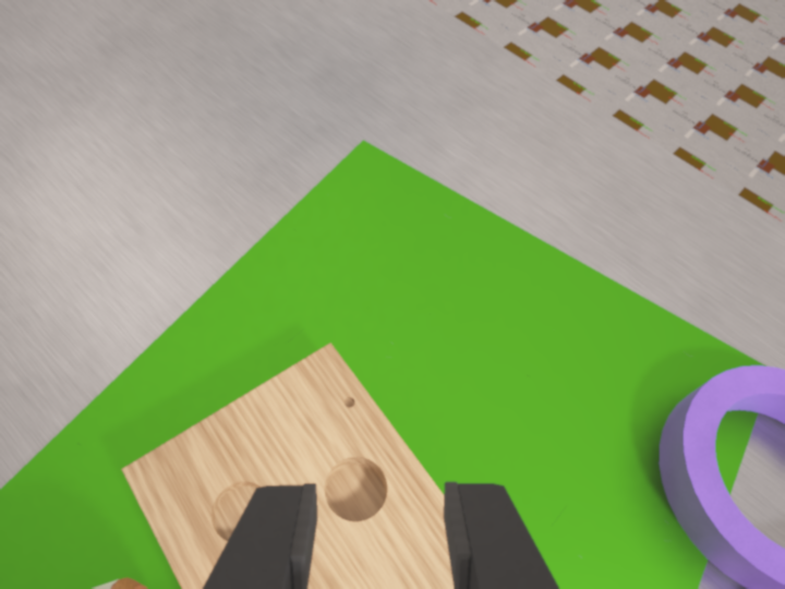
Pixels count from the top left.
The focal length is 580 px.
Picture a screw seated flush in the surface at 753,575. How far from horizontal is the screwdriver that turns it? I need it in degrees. 0°
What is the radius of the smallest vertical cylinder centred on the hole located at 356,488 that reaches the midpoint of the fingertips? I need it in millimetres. 36 millimetres
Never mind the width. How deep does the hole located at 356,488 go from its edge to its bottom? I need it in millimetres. 15 millimetres
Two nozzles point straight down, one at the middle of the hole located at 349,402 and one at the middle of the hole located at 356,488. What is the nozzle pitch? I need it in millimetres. 38 millimetres
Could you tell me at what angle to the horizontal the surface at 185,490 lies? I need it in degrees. 0°
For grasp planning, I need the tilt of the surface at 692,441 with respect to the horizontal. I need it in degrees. 0°
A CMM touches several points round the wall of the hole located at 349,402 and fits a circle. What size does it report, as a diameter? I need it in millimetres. 5 millimetres
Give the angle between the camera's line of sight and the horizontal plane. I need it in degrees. 59°
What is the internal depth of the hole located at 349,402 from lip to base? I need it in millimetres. 3 millimetres
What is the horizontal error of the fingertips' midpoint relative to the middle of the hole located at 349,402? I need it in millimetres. 74 millimetres
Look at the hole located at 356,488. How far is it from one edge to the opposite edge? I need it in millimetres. 27 millimetres
